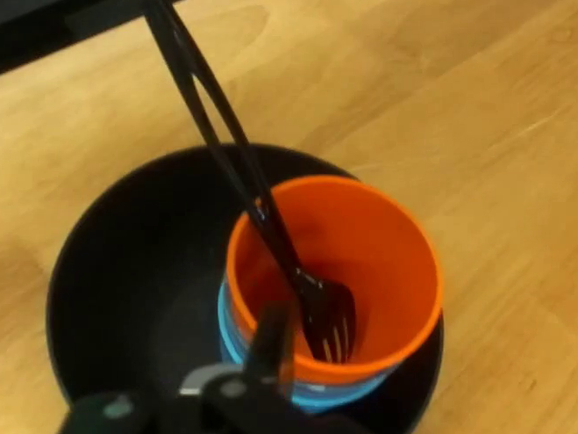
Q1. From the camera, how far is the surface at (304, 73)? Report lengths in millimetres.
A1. 441 mm

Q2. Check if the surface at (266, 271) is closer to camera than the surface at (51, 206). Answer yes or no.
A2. Yes

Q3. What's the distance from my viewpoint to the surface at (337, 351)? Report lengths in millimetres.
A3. 268 mm

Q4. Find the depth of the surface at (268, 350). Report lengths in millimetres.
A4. 130 mm

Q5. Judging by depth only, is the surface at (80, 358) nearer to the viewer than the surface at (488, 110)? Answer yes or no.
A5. Yes

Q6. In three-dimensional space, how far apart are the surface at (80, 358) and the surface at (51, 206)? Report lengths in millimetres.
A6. 114 mm

